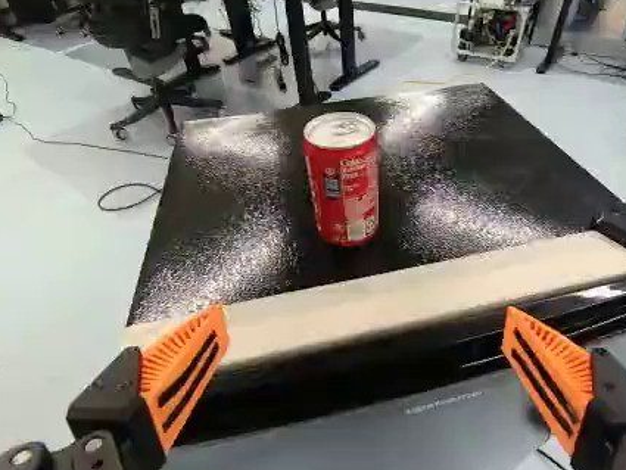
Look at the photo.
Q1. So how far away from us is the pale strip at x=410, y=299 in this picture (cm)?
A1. approximately 27.5cm

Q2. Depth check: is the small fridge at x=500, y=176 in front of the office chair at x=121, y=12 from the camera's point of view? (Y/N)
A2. Y

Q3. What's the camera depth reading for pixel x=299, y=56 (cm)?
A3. approximately 205.6cm

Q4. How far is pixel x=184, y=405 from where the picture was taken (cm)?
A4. approximately 14.8cm

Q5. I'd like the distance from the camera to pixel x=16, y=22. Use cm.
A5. approximately 446.6cm

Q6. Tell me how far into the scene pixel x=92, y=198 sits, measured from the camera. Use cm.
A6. approximately 183.3cm

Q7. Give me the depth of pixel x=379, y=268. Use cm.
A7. approximately 30.5cm

